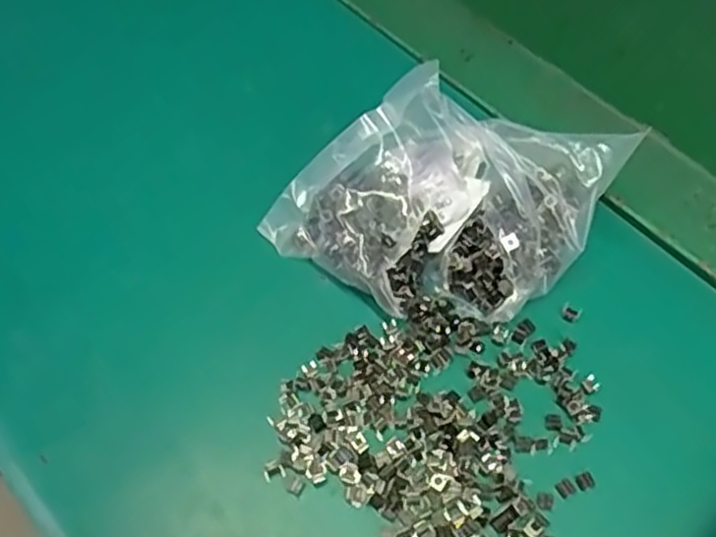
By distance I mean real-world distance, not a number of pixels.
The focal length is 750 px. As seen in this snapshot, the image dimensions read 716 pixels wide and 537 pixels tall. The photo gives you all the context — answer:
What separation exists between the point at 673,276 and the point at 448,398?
12.9 cm

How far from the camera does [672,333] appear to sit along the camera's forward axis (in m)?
0.355

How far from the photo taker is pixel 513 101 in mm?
425

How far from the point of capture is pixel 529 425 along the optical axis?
0.328 m

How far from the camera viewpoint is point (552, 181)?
0.364 m

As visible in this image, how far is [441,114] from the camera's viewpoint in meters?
0.331

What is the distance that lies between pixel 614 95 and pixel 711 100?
2.30 inches

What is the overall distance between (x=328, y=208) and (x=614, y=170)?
0.138m

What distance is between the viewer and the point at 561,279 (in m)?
0.358

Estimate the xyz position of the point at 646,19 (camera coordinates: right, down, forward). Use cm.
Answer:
(18.1, -15.6, 46.8)

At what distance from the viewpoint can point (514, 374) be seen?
339 millimetres

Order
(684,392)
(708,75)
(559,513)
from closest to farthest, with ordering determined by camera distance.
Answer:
(559,513)
(684,392)
(708,75)

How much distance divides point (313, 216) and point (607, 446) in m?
0.172

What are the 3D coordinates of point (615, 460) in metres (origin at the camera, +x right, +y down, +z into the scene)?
(0.111, 0.083, 0.323)

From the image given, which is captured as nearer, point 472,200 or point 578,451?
point 578,451

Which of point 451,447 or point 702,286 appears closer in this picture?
point 451,447

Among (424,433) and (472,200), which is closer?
(424,433)

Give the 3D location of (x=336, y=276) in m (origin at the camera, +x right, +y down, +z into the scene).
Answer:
(-0.010, 0.004, 0.357)

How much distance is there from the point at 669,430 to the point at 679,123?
188 mm

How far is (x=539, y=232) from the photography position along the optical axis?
352mm

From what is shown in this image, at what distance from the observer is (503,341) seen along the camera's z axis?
0.347 m

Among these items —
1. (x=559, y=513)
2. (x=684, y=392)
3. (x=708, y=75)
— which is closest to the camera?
(x=559, y=513)

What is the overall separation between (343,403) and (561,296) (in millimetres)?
116
